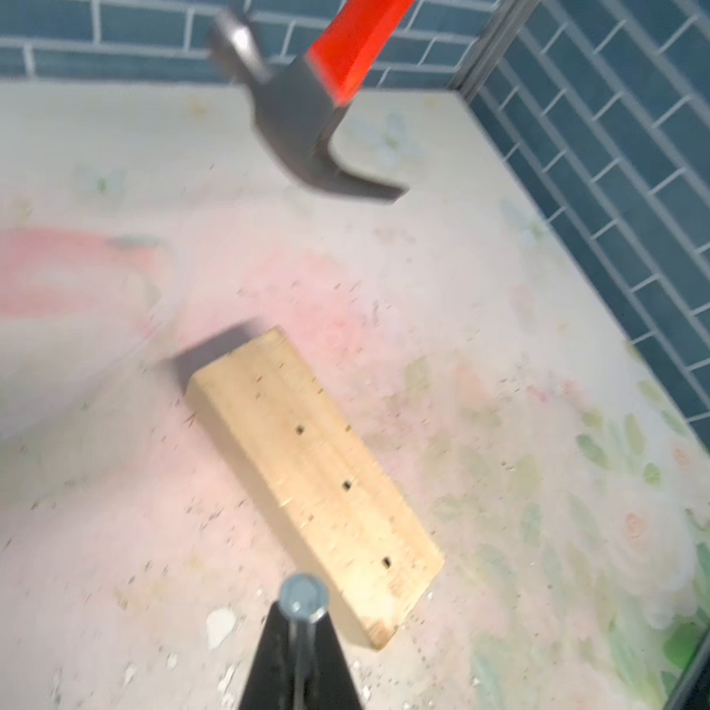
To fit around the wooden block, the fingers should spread 8.3 cm.
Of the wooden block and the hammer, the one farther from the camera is the wooden block.
